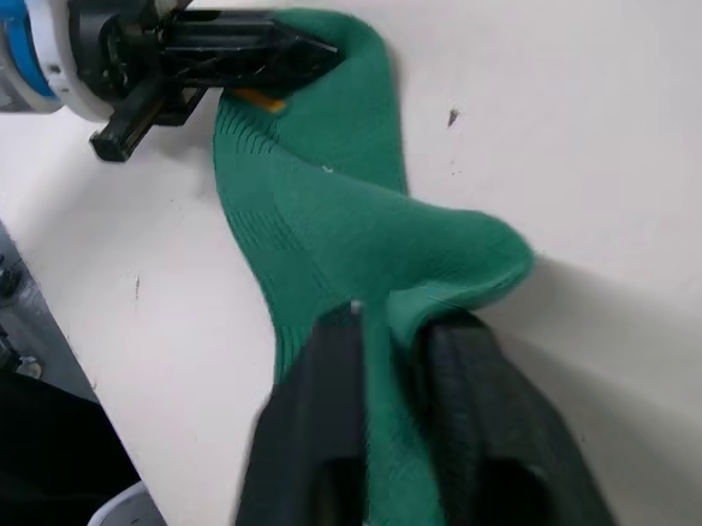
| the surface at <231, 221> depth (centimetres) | 18 |
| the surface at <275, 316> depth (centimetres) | 15 |
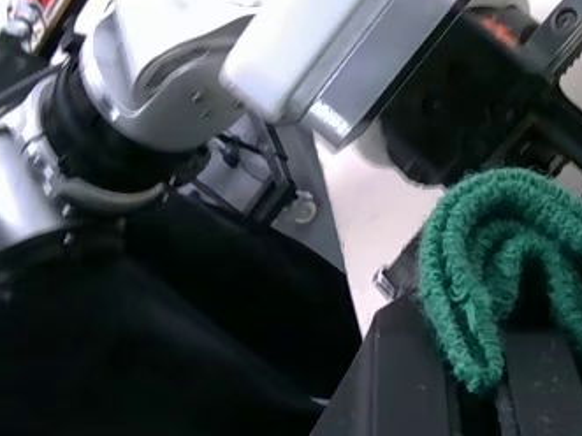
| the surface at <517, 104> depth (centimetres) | 15 |
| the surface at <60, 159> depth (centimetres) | 29 |
